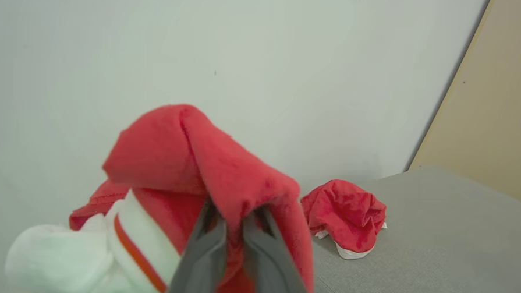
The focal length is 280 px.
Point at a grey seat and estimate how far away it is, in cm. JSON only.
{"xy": [461, 276], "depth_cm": 51.3}
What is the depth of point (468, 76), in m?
1.33
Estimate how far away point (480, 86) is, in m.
1.31
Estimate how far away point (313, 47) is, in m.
0.79
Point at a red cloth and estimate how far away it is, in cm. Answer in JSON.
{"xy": [344, 211], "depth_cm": 55.8}
